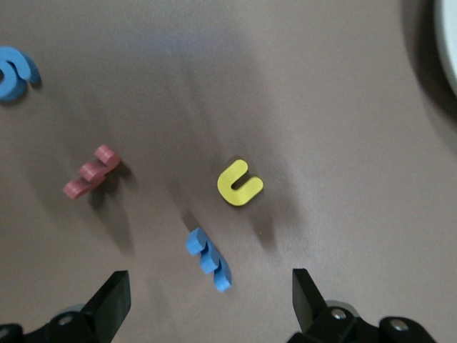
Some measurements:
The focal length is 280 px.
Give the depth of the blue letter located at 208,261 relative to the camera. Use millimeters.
Approximately 158 mm
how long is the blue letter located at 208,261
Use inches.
Approximately 1.5 in
